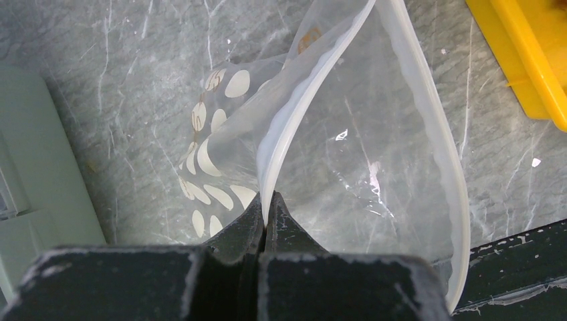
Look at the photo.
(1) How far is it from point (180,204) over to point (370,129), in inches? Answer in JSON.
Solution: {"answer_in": 9.6}
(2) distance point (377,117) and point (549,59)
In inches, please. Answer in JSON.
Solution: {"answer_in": 7.4}
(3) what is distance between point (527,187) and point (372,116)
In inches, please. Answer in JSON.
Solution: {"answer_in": 7.5}
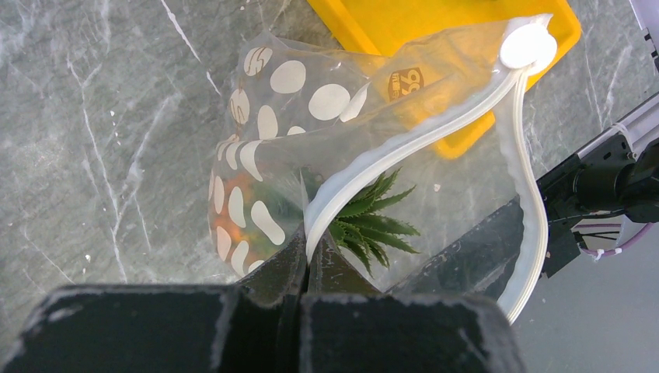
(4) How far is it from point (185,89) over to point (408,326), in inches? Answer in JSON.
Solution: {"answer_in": 14.6}
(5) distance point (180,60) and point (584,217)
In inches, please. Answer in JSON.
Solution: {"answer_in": 21.9}
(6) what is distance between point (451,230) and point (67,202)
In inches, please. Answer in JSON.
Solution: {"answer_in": 16.7}
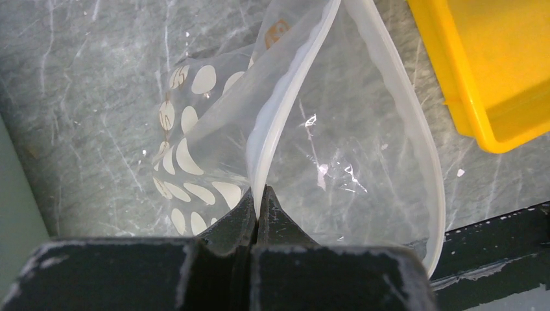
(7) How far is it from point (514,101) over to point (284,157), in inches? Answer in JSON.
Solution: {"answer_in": 11.3}
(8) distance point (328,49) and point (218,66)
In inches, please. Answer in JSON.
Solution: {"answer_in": 5.0}
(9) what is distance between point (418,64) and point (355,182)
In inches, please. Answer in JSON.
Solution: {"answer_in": 6.2}
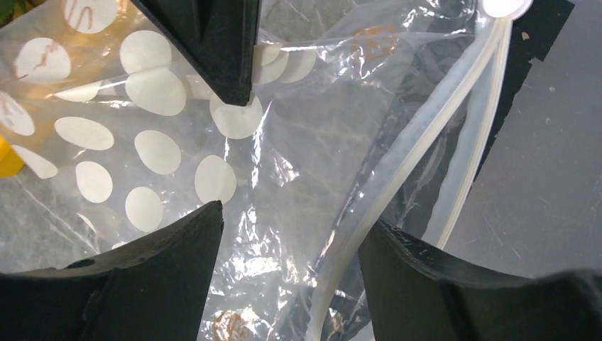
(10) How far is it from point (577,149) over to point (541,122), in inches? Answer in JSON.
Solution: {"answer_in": 1.9}
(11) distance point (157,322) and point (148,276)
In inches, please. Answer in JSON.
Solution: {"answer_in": 0.6}
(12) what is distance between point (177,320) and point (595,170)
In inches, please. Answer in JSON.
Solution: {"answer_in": 16.9}
